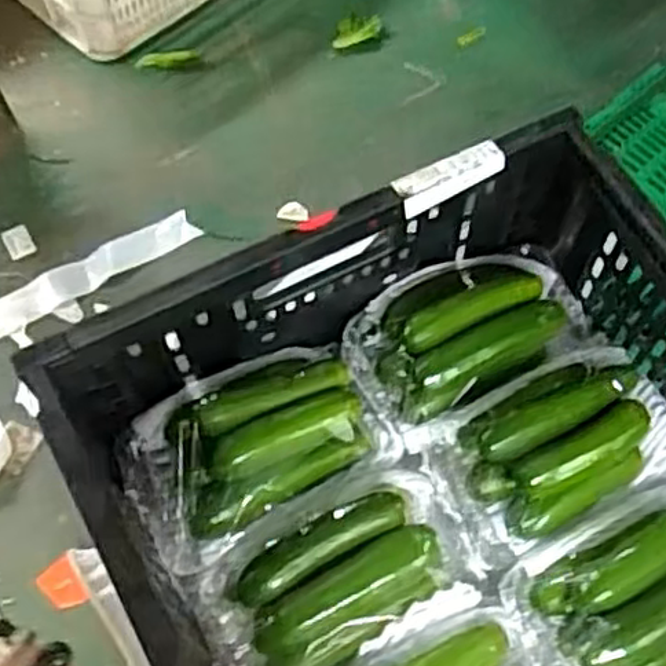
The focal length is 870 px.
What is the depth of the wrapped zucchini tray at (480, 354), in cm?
64.8
